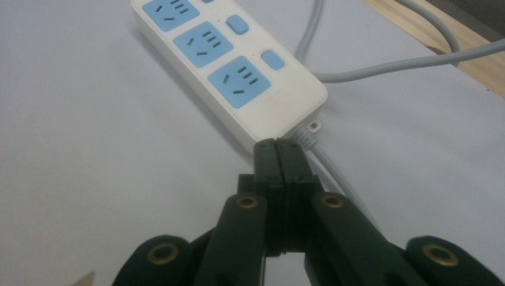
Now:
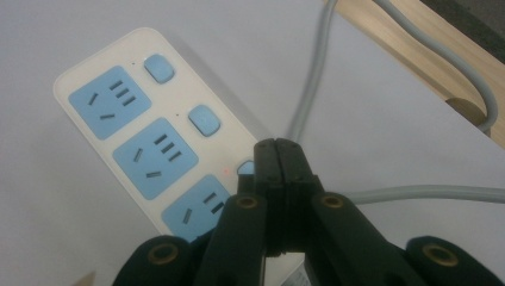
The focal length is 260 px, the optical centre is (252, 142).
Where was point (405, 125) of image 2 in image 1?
[388, 53]
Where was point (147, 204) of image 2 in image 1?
[197, 70]
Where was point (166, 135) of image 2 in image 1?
[210, 31]
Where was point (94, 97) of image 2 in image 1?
[160, 7]
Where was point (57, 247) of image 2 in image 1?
[124, 115]
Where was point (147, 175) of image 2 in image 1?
[197, 54]
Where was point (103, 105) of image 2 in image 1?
[165, 12]
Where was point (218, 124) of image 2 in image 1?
[247, 27]
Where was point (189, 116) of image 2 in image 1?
[227, 21]
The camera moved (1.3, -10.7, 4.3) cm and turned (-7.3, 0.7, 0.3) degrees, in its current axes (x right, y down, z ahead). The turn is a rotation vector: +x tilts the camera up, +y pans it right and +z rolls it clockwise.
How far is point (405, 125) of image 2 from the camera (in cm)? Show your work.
In image 1: (388, 53)
Lens distortion: small
Corrected for the turn = (388, 53) rotated by (7.3, -0.7, -0.3) degrees = (391, 14)
Disparity in y = 14 - 125 = -111 px
Pixels from centre = 14 - 142 = -128 px
Depth = (focal length * move down - pixels from centre * move ahead) / disparity = (260 * (-10.7) - (-128) * 4.3) / (-111) = (-2782 - (-550.4)) / (-111) = -2231.6 / (-111) = 20.1 cm
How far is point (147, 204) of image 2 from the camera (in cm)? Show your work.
In image 1: (197, 70)
Lens distortion: small
Corrected for the turn = (197, 70) rotated by (7.3, -0.7, -0.3) degrees = (191, 33)
Disparity in y = 33 - 204 = -171 px
Pixels from centre = 33 - 142 = -109 px
Depth = (focal length * move down - pixels from centre * move ahead) / disparity = (260 * (-10.7) - (-109) * 4.3) / (-171) = (-2782 - (-468.7)) / (-171) = -2313.3 / (-171) = 13.5 cm
